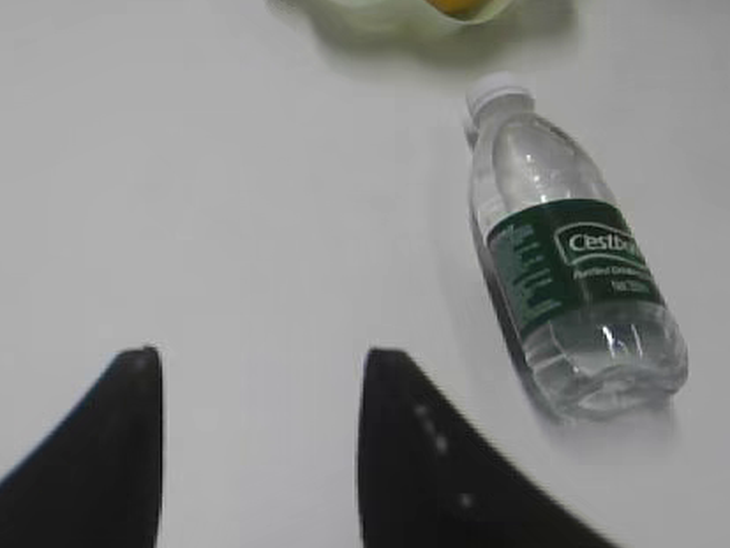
The TCP must translate sideways to align with the bottle near (595, 325), by 0.13 m right.
The bottle near (595, 325) lies ahead of the gripper tips, along the gripper axis, by 0.20 m.
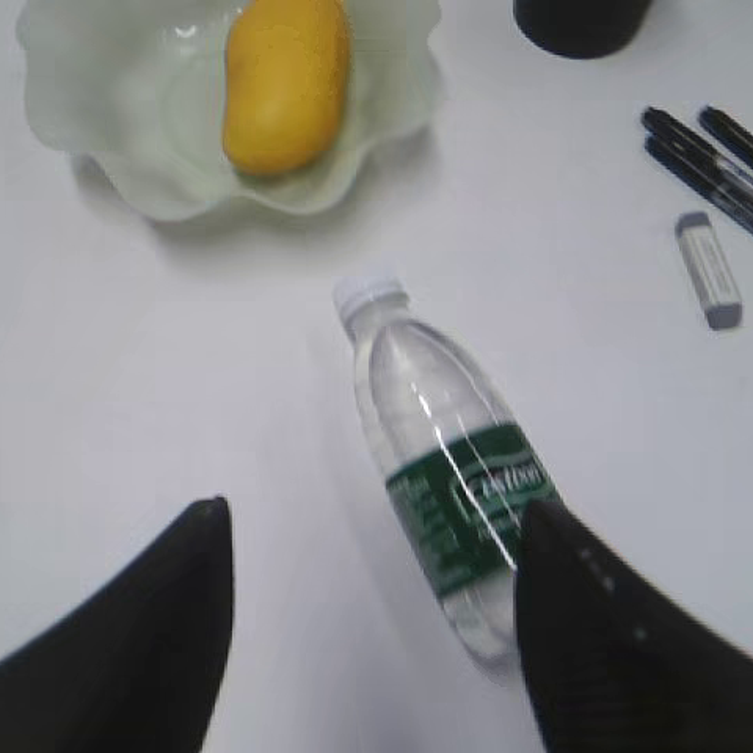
The TCP must translate sideways to align with the bottle near (458, 463), by 0.04 m right.
The grey-ended white eraser near (706, 262) lies ahead of the gripper tips, along the gripper axis, by 0.27 m.
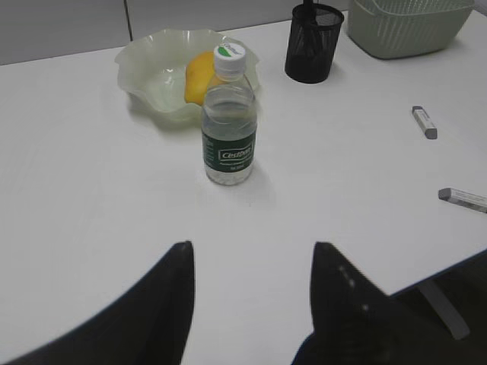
The TCP must translate sideways to align with the bottle near (229, 125), by 0.02 m left.
The bottle near (229, 125) lies ahead of the gripper tips, along the gripper axis, by 0.28 m.
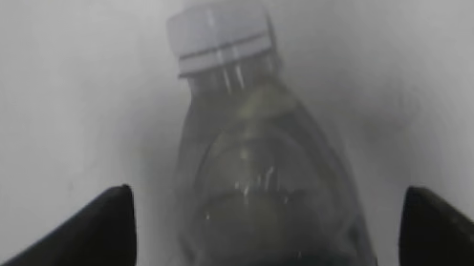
The bottle near (276, 216) lies ahead of the gripper tips, along the gripper axis, by 0.04 m.
